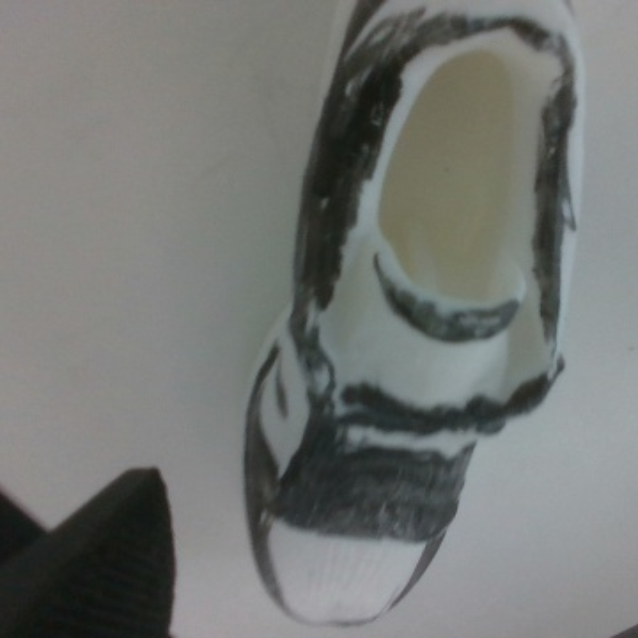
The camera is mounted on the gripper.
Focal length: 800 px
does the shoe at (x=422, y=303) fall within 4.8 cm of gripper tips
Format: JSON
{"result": true}
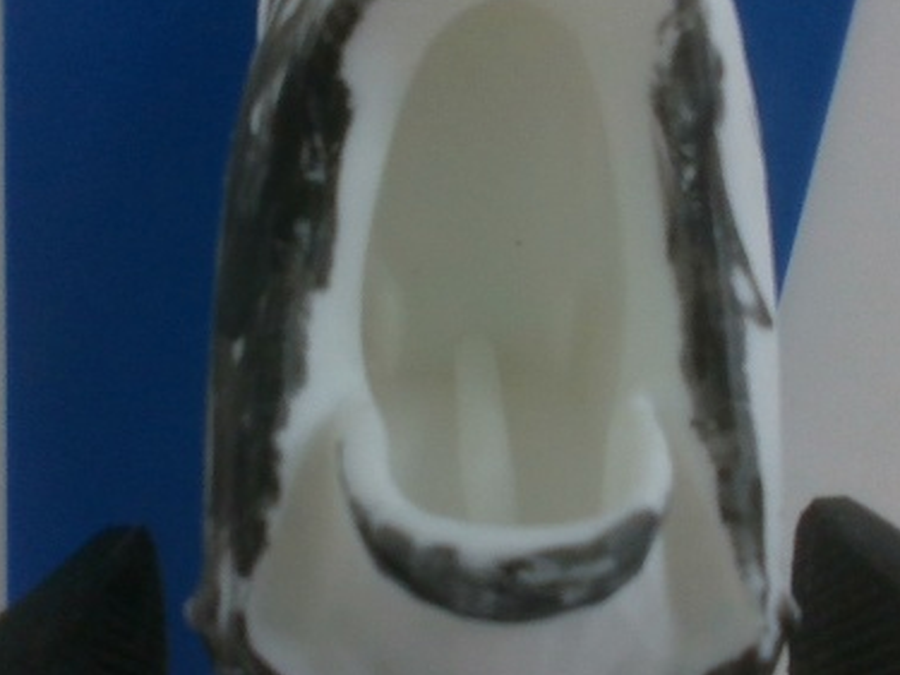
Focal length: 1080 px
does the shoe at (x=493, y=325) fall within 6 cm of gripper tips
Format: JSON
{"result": true}
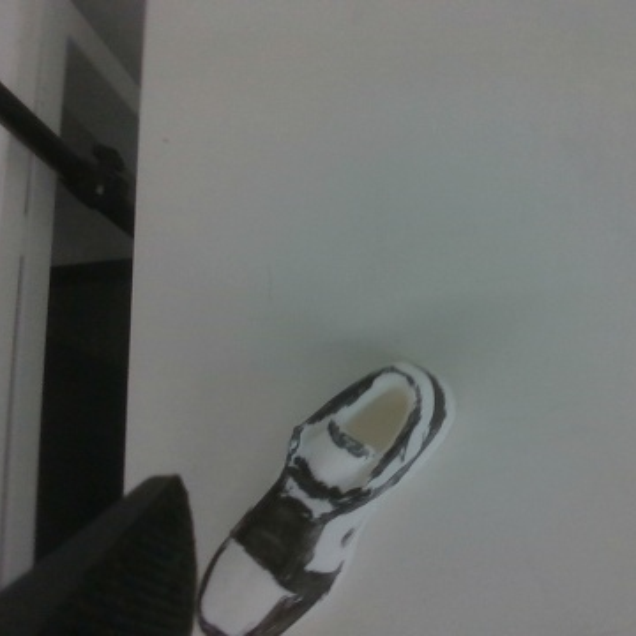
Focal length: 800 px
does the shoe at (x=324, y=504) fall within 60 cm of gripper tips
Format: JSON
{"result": true}
